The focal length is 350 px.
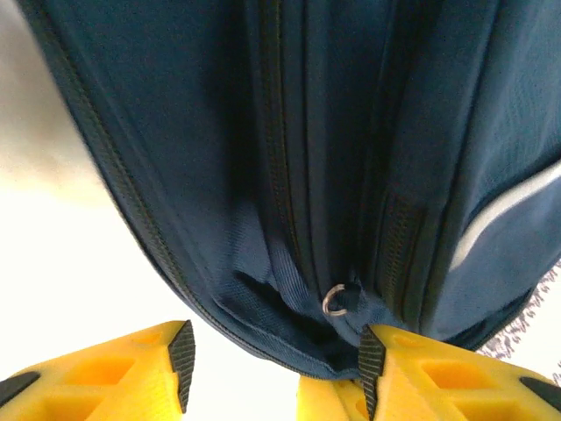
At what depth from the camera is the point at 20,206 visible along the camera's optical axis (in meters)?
0.113

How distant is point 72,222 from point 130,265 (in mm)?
32

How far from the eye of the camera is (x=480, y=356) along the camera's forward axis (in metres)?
0.071

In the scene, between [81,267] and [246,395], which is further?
[246,395]

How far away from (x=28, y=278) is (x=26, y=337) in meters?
0.026

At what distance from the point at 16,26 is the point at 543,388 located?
0.151 m

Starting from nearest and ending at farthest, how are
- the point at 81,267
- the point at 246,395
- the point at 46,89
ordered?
the point at 46,89 → the point at 81,267 → the point at 246,395

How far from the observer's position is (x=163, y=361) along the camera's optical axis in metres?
0.071

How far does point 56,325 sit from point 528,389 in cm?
15.3

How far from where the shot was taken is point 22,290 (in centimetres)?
12.3

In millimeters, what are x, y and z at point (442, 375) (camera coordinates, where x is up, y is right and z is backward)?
(-35, 36, -73)

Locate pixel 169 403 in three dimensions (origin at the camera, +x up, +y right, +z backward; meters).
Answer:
(-0.042, -0.023, -0.075)

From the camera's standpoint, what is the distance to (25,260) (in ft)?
0.395

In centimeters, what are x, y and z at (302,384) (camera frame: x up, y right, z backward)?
(-7.6, 1.3, -15.3)

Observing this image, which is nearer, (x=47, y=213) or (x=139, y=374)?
(x=139, y=374)

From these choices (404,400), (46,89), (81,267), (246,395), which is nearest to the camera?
(404,400)

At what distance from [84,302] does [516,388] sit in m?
0.146

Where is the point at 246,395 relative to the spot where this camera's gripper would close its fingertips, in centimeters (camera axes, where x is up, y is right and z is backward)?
(-10.1, -2.2, -16.2)

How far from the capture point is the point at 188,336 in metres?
0.088

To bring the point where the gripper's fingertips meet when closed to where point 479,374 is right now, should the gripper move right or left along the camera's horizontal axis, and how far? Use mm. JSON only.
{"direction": "right", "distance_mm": 39}

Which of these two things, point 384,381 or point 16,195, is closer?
point 384,381

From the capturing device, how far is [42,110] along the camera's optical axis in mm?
107

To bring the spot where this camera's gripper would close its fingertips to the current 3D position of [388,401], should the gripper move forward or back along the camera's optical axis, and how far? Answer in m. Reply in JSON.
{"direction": "back", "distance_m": 0.022}

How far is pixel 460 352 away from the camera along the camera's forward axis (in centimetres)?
7.3

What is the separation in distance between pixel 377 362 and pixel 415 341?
1.0cm

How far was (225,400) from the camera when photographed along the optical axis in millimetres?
240

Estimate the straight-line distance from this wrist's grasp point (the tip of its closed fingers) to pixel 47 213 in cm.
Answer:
9.1
